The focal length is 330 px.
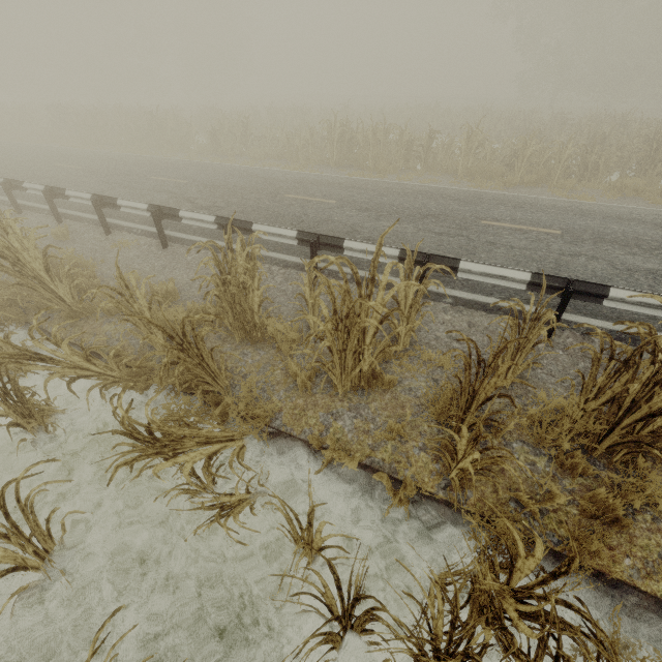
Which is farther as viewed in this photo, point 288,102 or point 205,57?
point 288,102

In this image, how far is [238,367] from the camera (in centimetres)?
469

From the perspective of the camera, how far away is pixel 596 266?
255 inches

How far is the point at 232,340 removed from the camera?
16.9 feet

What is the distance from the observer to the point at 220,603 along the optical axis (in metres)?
3.20

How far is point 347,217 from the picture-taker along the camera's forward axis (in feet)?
28.7

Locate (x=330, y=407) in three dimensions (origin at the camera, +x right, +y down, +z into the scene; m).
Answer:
(-0.01, 0.95, 4.13)

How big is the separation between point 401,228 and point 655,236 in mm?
5754

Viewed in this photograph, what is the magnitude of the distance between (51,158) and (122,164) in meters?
4.33

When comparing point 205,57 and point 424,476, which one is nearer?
point 424,476

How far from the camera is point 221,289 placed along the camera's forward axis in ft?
15.1

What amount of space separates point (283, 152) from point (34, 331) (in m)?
13.5

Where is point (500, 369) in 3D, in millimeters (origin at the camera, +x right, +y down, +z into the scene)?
(1527, 350, 2988)

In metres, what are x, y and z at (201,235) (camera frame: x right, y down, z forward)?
(-3.19, -2.35, 8.12)

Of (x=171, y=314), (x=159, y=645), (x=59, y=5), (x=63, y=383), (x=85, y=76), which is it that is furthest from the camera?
(x=85, y=76)

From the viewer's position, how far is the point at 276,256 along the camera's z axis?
7.19 m

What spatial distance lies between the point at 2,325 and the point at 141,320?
10.8 ft

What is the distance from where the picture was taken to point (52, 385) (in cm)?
531

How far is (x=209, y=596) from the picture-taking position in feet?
10.6

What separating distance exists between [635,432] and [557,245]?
17.4 feet

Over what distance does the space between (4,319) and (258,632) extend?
620 cm

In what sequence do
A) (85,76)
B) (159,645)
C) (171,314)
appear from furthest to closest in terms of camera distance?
(85,76) > (171,314) > (159,645)

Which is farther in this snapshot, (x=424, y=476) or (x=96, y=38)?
(x=96, y=38)
